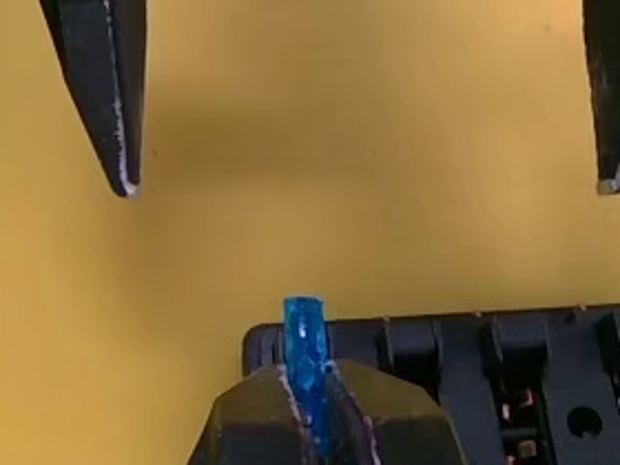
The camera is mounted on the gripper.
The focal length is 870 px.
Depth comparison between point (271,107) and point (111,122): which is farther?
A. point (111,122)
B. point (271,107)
B. point (271,107)
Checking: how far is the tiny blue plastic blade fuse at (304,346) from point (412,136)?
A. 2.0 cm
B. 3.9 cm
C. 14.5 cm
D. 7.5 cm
D. 7.5 cm
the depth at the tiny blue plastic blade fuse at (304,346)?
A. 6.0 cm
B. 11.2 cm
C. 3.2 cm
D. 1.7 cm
B. 11.2 cm
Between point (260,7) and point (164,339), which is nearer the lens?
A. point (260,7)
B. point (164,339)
B. point (164,339)
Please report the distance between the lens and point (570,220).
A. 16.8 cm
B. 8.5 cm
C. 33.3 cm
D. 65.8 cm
A. 16.8 cm
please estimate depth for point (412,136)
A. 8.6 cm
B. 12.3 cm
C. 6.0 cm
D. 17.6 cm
D. 17.6 cm
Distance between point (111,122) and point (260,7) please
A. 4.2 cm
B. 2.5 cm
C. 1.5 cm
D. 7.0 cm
D. 7.0 cm
